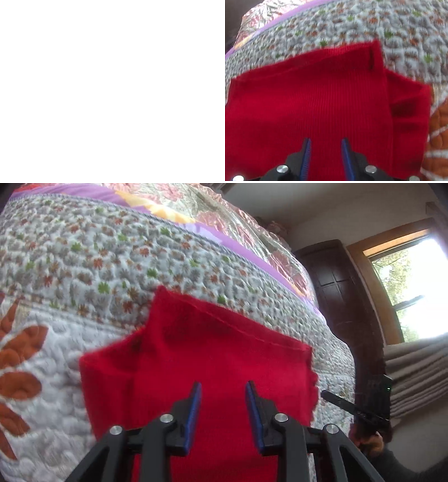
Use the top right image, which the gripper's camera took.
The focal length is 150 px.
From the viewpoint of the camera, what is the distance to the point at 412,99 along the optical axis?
5.55 inches

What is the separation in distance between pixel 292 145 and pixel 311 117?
5.1 cm

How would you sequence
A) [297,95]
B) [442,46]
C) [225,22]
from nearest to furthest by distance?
[442,46] < [297,95] < [225,22]

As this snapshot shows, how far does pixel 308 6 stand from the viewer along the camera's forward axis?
252mm

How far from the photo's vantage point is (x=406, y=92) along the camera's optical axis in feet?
0.509

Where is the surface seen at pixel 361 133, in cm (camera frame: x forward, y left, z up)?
(15.7, -2.8, -4.8)

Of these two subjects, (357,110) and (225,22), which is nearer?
(357,110)

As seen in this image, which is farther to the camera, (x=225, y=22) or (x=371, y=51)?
(x=225, y=22)

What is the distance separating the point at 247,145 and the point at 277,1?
3.771ft

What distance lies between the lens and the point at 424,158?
13.5 centimetres

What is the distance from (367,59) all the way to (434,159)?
0.150 meters

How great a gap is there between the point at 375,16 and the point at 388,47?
0.052 metres

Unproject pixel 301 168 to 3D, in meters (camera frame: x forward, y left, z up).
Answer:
(0.075, 0.021, -0.046)

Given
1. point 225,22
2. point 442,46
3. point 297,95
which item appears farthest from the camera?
point 225,22

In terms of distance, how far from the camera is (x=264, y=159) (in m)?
0.197

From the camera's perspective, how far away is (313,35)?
22.4cm

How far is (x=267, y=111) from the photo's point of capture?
0.742 feet

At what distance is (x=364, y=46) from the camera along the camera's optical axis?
18.0cm

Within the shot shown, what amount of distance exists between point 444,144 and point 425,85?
7.5 cm

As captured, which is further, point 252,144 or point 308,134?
point 252,144

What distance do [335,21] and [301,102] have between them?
0.135 metres

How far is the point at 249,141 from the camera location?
0.224m

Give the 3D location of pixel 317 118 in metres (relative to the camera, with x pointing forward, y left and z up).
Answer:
(0.181, 0.024, -0.036)
